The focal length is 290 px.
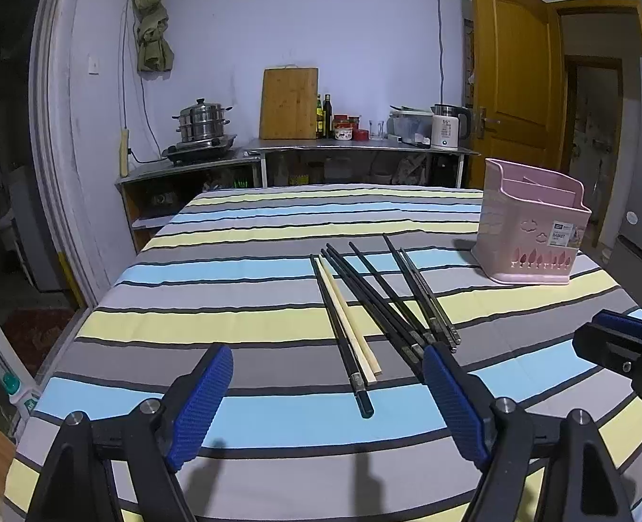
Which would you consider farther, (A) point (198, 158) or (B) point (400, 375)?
(A) point (198, 158)

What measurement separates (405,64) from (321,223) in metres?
1.605

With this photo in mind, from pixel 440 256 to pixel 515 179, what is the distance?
0.165m

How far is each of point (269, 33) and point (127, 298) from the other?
1709 millimetres

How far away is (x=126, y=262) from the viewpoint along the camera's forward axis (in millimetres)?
1273

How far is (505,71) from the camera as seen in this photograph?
117.2 centimetres

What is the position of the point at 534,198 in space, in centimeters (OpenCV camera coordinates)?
(27.8, -8.3, 30.1)

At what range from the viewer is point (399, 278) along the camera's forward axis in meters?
0.333

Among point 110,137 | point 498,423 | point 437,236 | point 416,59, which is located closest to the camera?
point 498,423

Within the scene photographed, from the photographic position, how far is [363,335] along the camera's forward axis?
10.01 inches

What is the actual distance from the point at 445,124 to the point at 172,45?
1.640 meters

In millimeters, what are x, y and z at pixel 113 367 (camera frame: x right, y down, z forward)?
(-191, 96, 206)

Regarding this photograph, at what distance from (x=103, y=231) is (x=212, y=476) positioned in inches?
53.40

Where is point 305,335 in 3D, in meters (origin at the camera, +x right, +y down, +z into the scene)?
(-0.014, 0.066, 0.255)

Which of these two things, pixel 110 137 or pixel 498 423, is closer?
pixel 498 423

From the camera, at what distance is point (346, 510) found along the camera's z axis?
0.121 metres

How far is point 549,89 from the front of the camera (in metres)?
1.216

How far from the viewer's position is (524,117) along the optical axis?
1.317 metres

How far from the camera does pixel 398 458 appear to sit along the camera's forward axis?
5.91 inches

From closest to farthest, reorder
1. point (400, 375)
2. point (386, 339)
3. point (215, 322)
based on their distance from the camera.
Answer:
point (400, 375)
point (386, 339)
point (215, 322)

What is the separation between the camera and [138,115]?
1.243 m

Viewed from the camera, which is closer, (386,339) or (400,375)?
(400,375)

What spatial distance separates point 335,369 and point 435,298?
0.139 meters
